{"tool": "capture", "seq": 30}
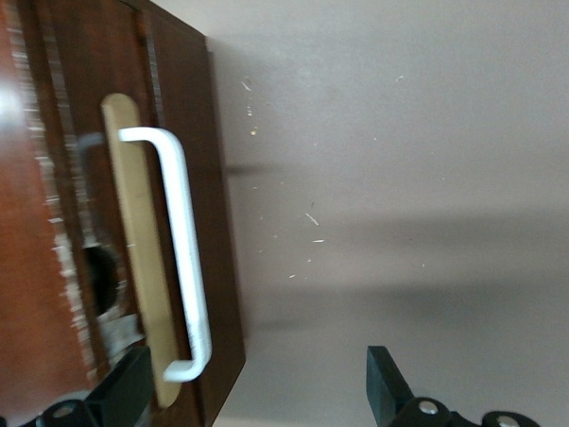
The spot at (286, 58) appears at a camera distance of 34 centimeters.
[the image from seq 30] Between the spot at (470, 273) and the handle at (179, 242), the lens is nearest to the handle at (179, 242).
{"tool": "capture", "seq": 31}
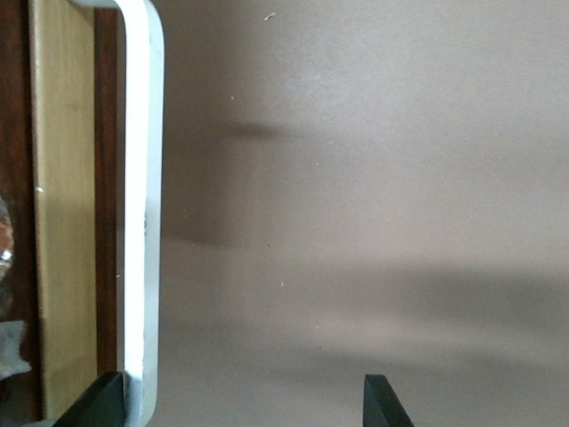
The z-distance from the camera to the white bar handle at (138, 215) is 13 centimeters.
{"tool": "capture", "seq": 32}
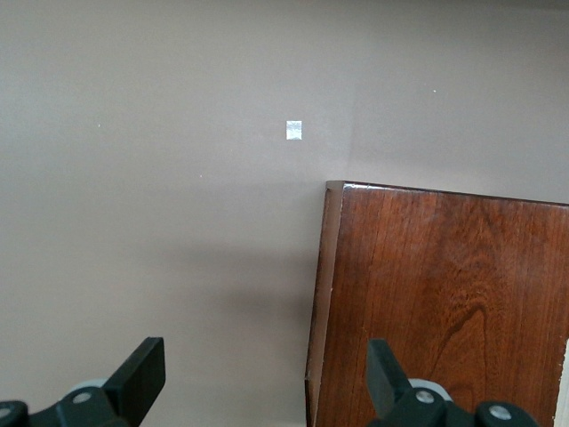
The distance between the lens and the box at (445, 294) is 36 centimeters.
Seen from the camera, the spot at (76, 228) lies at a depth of 57 centimeters.
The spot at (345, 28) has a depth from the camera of 53 centimeters.
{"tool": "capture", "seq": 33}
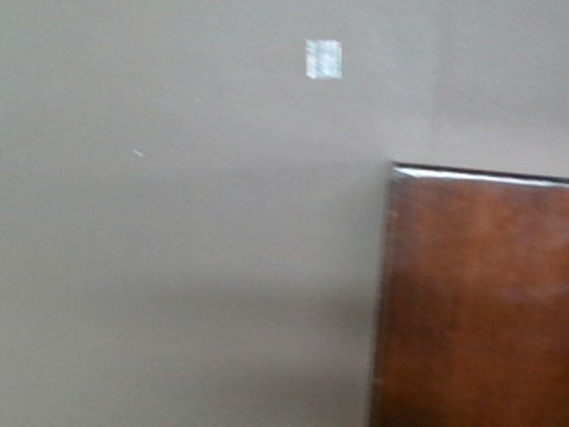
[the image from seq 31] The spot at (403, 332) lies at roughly 27 centimeters from the camera.
